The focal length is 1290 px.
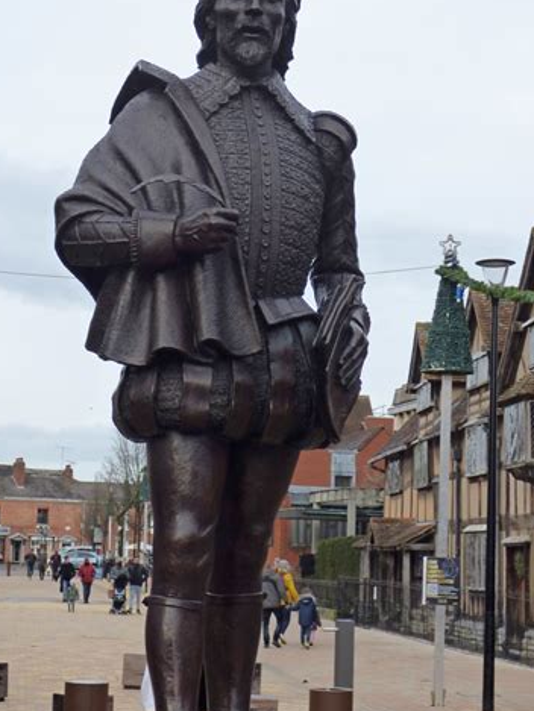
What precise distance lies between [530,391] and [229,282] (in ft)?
78.8

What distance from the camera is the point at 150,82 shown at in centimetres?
469

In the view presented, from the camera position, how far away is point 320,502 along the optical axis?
5222 cm

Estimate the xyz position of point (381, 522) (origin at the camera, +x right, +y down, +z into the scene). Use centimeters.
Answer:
(363, 529, 4078)

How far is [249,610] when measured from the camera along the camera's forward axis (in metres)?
4.61

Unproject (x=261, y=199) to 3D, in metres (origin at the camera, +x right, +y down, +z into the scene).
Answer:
(-0.02, -0.55, 4.56)

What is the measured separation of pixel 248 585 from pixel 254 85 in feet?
6.06

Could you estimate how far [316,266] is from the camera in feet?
16.5

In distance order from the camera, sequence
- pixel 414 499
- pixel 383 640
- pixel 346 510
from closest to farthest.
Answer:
pixel 383 640
pixel 414 499
pixel 346 510

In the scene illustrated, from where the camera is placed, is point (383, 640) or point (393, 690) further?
point (383, 640)

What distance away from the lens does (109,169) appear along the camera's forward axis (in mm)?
4513

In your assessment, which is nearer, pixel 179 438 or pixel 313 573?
pixel 179 438

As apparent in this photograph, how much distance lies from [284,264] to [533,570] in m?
25.1

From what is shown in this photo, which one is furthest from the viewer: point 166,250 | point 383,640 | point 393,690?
point 383,640

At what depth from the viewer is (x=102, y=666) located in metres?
19.6

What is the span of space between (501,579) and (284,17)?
88.5ft

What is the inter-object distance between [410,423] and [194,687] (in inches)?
1535

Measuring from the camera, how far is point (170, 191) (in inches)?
175

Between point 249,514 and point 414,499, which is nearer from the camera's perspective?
point 249,514

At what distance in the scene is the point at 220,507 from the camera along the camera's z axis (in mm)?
4554

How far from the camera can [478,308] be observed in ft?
108

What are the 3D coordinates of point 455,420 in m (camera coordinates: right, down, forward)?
(5.09, 1.76, 34.76)

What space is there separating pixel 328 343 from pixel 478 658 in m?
22.1
